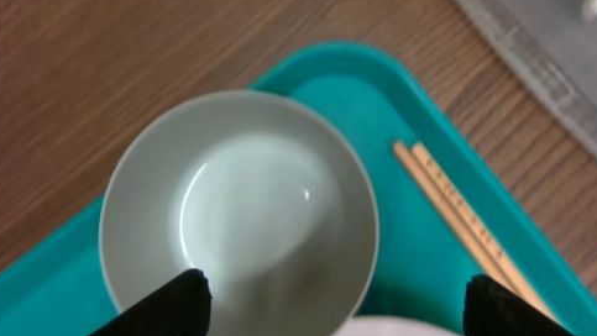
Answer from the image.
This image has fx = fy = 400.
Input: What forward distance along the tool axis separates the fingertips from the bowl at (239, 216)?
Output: Roughly 0.107 m ahead of the tips.
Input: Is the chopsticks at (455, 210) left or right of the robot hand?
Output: Going by the photo, right.
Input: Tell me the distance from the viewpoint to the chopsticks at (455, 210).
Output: It's about 0.211 m away.
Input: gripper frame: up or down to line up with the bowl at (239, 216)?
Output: For pointing at the bowl at (239, 216), the required vertical shift in the gripper's own frame is down.
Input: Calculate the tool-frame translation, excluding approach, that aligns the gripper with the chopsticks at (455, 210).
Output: Go 0.062 m to the right and 0.050 m down.
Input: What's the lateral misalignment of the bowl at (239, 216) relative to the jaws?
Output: That's 0.053 m to the left.
